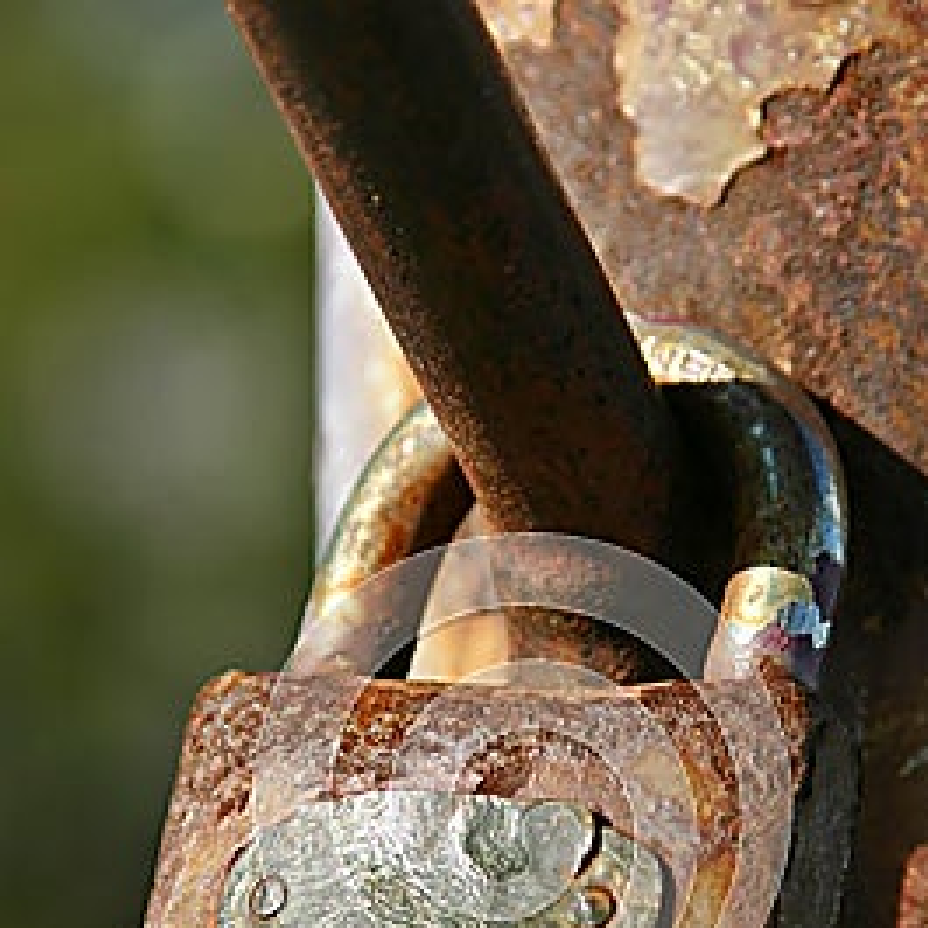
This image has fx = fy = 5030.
The longest visible dimension of the padlock shackle is 1.8 in.
From the padlock shackle near column 712, row 414 to the metal plate on padlock near column 442, row 894 it is 2.4 in.
